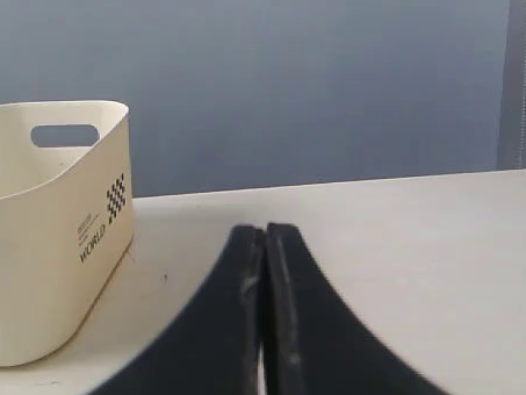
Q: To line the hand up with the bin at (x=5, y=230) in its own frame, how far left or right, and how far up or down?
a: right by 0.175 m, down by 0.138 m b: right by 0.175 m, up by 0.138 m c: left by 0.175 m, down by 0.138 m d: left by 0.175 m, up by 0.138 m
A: c: left by 0.175 m, down by 0.138 m
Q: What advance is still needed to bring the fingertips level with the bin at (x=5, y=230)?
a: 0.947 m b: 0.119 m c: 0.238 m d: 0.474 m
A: c: 0.238 m
